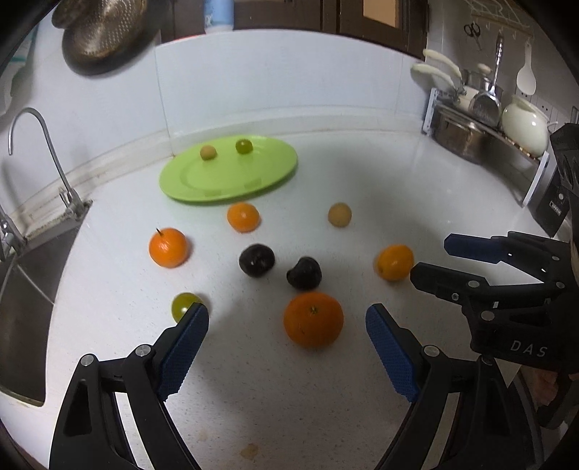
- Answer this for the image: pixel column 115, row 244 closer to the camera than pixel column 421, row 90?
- Yep.
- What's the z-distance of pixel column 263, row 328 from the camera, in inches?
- 6.4 in.
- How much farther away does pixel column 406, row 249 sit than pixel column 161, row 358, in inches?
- 4.5 in.
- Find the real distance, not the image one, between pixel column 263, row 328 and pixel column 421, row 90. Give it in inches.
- 29.0 in.
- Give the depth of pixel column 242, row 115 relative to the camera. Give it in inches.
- 15.6 in.
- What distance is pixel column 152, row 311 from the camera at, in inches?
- 6.6 in.
